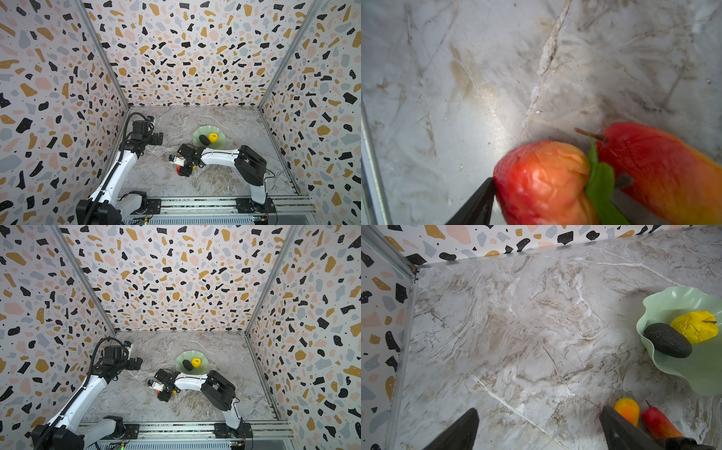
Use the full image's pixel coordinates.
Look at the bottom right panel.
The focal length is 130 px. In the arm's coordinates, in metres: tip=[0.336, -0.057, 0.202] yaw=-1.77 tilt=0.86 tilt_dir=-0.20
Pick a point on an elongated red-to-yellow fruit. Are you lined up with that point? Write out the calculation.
Elongated red-to-yellow fruit: at (660, 424)
Where the gripper would land if lowered straight down: (538, 403)
Offset right in the image ≈ 0.223 m
Offset up in the image ≈ -0.035 m
Image right, in the arm's axes = (cos(yaw), sin(yaw)) = (cos(-1.77), sin(-1.77)) = (-0.198, -0.980)
Image up, in the arm's axes = (-sin(yaw), cos(yaw)) = (0.980, -0.198)
Move = offset right · image right + offset up · image up = 0.223 · (-0.198, -0.980) + (-0.035) · (0.980, -0.198) = (-0.078, -0.212) m
New position = tip + move = (0.336, -0.057) + (-0.078, -0.212) = (0.258, -0.269) m
Distance to move = √((-0.078)² + (-0.212)²) = 0.226 m
Lined up (within 0.02 m)? 0.226 ≥ 0.02, so no
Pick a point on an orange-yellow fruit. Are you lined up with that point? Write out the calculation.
Orange-yellow fruit: at (627, 411)
Where the gripper would land if lowered straight down: (538, 403)
Offset right in the image ≈ 0.167 m
Offset up in the image ≈ -0.014 m
Image right, in the arm's axes = (cos(yaw), sin(yaw)) = (cos(-1.77), sin(-1.77)) = (-0.198, -0.980)
Image up, in the arm's axes = (-sin(yaw), cos(yaw)) = (0.980, -0.198)
Move = offset right · image right + offset up · image up = 0.167 · (-0.198, -0.980) + (-0.014) · (0.980, -0.198) = (-0.047, -0.161) m
New position = tip + move = (0.336, -0.057) + (-0.047, -0.161) = (0.289, -0.218) m
Distance to move = √((-0.047)² + (-0.161)²) = 0.168 m
Lined up (within 0.02 m)? 0.168 ≥ 0.02, so no
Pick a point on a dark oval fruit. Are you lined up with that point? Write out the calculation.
Dark oval fruit: at (667, 340)
Where the gripper would land if lowered straight down: (538, 403)
Offset right in the image ≈ 0.277 m
Offset up in the image ≈ 0.113 m
Image right, in the arm's axes = (cos(yaw), sin(yaw)) = (cos(-1.77), sin(-1.77)) = (-0.198, -0.980)
Image up, in the arm's axes = (-sin(yaw), cos(yaw)) = (0.980, -0.198)
Move = offset right · image right + offset up · image up = 0.277 · (-0.198, -0.980) + 0.113 · (0.980, -0.198) = (0.056, -0.294) m
New position = tip + move = (0.336, -0.057) + (0.056, -0.294) = (0.392, -0.351) m
Distance to move = √(0.056² + (-0.294)²) = 0.299 m
Lined up (within 0.02 m)? 0.299 ≥ 0.02, so no
